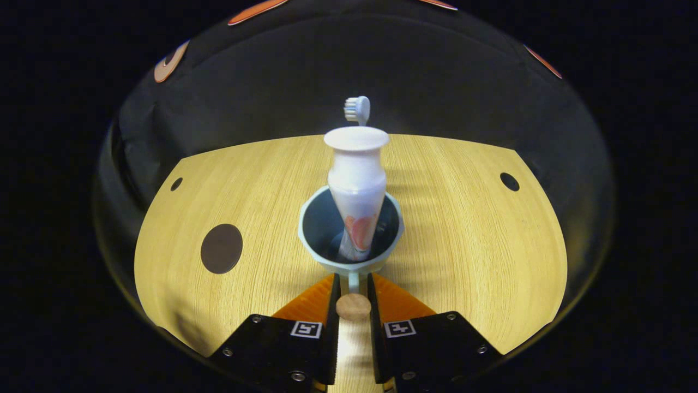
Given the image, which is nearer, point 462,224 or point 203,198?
point 462,224

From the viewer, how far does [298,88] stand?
0.25 metres

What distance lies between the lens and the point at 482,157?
30.3 cm

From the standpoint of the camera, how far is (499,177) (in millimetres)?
266

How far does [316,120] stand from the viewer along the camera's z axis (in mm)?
325

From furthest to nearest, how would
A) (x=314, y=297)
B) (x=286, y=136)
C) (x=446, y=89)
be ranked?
(x=286, y=136), (x=446, y=89), (x=314, y=297)

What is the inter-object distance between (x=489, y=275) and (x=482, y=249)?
0.05 meters

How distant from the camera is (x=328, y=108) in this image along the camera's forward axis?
29.5 cm

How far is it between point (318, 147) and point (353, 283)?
0.30 m

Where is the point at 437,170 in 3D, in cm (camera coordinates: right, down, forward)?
(15.4, -6.2, 28.1)

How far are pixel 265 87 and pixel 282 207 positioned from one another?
268 mm

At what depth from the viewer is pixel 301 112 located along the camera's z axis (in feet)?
1.00

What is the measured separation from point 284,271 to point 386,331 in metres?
0.16

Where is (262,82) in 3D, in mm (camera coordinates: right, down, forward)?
(-170, -259, 227)

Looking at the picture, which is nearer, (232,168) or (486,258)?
(486,258)

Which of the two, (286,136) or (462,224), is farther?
(286,136)

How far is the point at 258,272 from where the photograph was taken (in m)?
0.18

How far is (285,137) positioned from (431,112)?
0.33 metres

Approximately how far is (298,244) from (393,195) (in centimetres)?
15.5

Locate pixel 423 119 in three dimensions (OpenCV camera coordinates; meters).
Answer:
(0.146, -0.187, 0.293)

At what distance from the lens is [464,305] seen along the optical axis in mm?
140

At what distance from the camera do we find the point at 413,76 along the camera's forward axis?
0.21 metres

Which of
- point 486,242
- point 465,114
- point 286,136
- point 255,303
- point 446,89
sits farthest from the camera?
point 286,136
